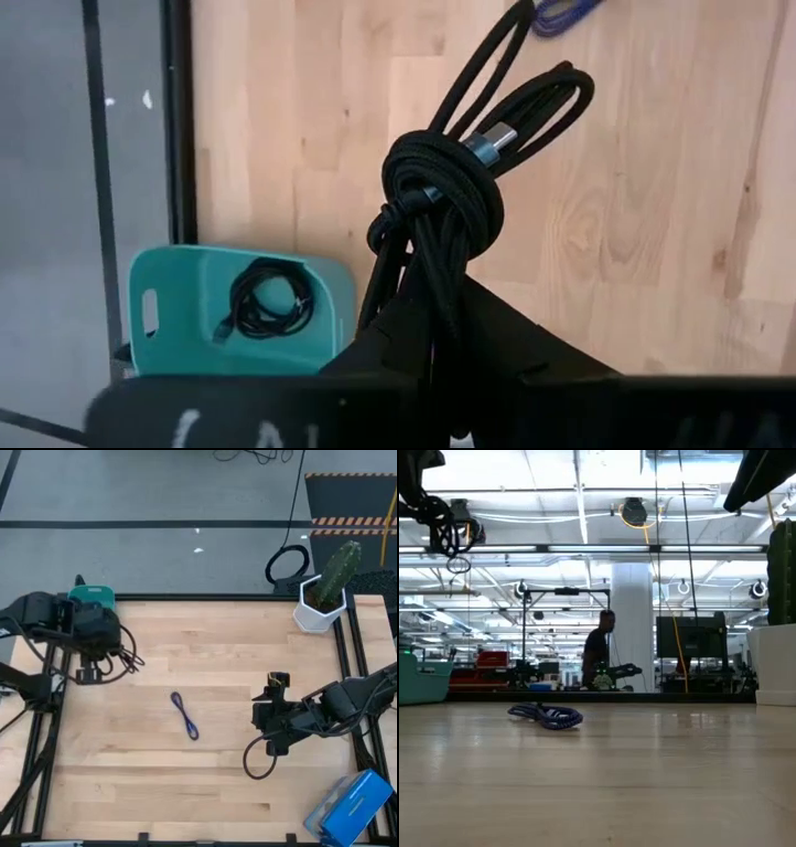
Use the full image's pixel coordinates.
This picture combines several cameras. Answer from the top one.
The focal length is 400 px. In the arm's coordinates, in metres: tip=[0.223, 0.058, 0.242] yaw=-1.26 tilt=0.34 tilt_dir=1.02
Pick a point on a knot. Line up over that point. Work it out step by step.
Knot: pixel (443, 186)
Spot straight below the gripper: (478, 225)
Gap right in the picture ≈ 0.001 m
Gap up in the picture ≈ 0.030 m
Picture right, in the arm's axes = (cos(yaw), sin(yaw)) = (cos(-1.26), sin(-1.26)) = (0.306, -0.952)
Picture up, in the arm's axes = (-sin(yaw), cos(yaw)) = (0.952, 0.306)
Move = gap right · picture right + gap up · picture up = 0.001 · (0.306, -0.952) + 0.030 · (0.952, 0.306) = (0.029, 0.008) m
Target = tip + move = (0.223, 0.058) + (0.029, 0.008) = (0.252, 0.066) m
Length of the move = √(0.029² + 0.008²) = 0.030 m
Lined up already (within 0.02 m)? 0.030 ≥ 0.02, so no
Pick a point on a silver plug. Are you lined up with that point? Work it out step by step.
Silver plug: pixel (490, 138)
Spot straight below the gripper: (478, 225)
Gap right in the picture ≈ 0.012 m
Gap up in the picture ≈ 0.044 m
Picture right, in the arm's axes = (cos(yaw), sin(yaw)) = (cos(-1.26), sin(-1.26)) = (0.306, -0.952)
Picture up, in the arm's axes = (-sin(yaw), cos(yaw)) = (0.952, 0.306)
Move = gap right · picture right + gap up · picture up = 0.012 · (0.306, -0.952) + 0.044 · (0.952, 0.306) = (0.046, 0.002) m
Target = tip + move = (0.223, 0.058) + (0.046, 0.002) = (0.269, 0.060) m
Length of the move = √(0.046² + 0.002²) = 0.046 m
Lined up (within 0.02 m)? 0.046 ≥ 0.02, so no
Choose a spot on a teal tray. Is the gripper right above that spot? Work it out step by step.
Teal tray: pixel (163, 281)
Spot straight below the gripper: (478, 225)
Gap right in the picture ≈ -0.294 m
Gap up in the picture ≈ -0.057 m
Picture right, in the arm's axes = (cos(yaw), sin(yaw)) = (cos(-1.26), sin(-1.26)) = (0.306, -0.952)
Picture up, in the arm's axes = (-sin(yaw), cos(yaw)) = (0.952, 0.306)
Move = gap right · picture right + gap up · picture up = -0.294 · (0.306, -0.952) + (-0.057) · (0.952, 0.306) = (-0.144, 0.262) m
Target = tip + move = (0.223, 0.058) + (-0.144, 0.262) = (0.079, 0.320) m
Length of the move = √((-0.144)² + 0.262²) = 0.299 m
Lined up (within 0.02 m)? 0.299 ≥ 0.02, so no
